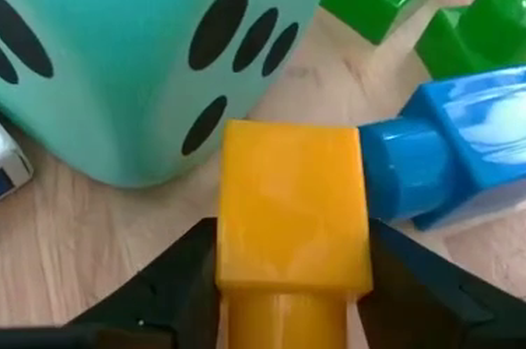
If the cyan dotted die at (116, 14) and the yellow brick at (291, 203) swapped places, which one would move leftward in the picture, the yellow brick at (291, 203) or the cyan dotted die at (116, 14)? The yellow brick.
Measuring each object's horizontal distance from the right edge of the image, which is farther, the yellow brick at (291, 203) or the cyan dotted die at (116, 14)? The cyan dotted die.
